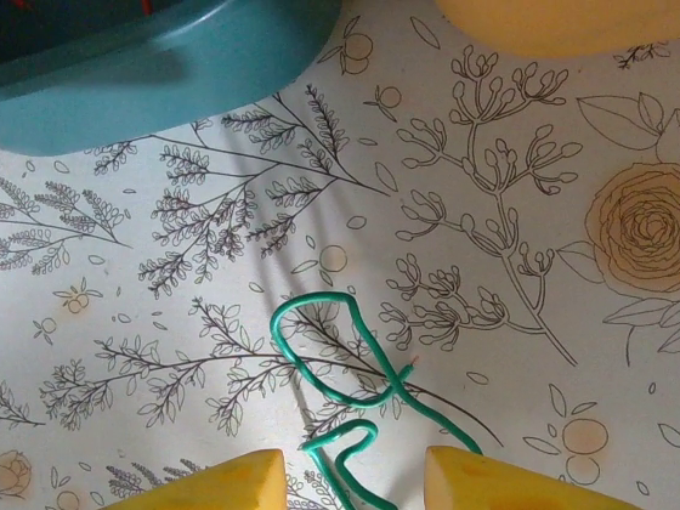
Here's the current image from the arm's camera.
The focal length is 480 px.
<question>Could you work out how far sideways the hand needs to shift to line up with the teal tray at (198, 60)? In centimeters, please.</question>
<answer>3.7 cm left.</answer>
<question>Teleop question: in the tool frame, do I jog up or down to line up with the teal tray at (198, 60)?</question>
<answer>Up.</answer>
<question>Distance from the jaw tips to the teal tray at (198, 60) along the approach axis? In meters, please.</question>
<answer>0.056 m.</answer>
